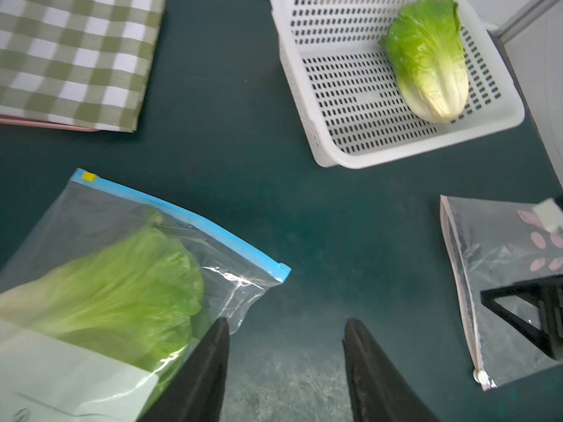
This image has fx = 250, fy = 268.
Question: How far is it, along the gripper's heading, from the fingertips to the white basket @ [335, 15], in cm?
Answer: 40.2

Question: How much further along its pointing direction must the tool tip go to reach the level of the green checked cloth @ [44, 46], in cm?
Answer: 29.1

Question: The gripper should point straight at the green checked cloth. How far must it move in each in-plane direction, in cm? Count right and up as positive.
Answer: [-30.1, 10.0]

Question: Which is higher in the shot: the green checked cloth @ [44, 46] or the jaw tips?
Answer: the green checked cloth @ [44, 46]

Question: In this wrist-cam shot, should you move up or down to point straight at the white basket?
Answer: up

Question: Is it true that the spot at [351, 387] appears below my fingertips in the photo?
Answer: yes

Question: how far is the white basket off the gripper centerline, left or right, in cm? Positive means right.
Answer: 7.4

